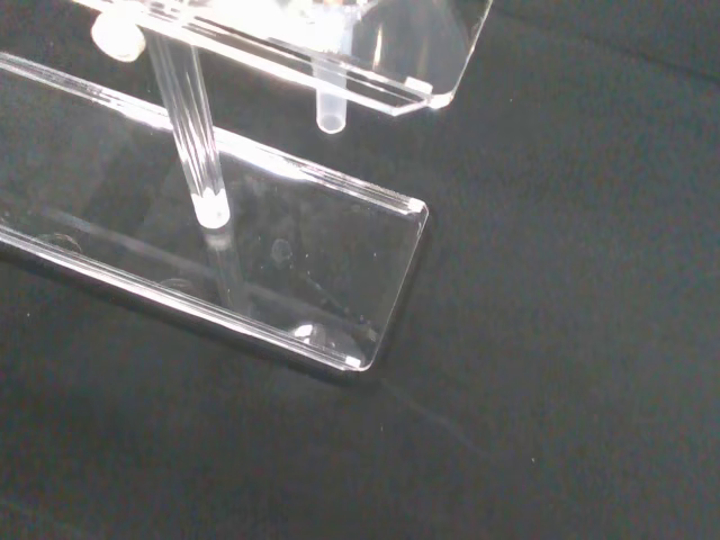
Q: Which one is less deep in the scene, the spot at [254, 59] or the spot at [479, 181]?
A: Going with the spot at [254, 59].
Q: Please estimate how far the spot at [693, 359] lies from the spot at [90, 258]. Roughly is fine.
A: That's roughly 297 mm.
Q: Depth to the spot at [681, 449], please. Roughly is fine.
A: Looks like 320 mm.
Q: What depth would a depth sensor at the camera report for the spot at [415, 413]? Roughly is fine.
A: Around 316 mm.
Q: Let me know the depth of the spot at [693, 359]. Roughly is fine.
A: Its depth is about 340 mm.
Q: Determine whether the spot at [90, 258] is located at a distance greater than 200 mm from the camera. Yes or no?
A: yes
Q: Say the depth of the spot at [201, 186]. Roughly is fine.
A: Its depth is about 312 mm.
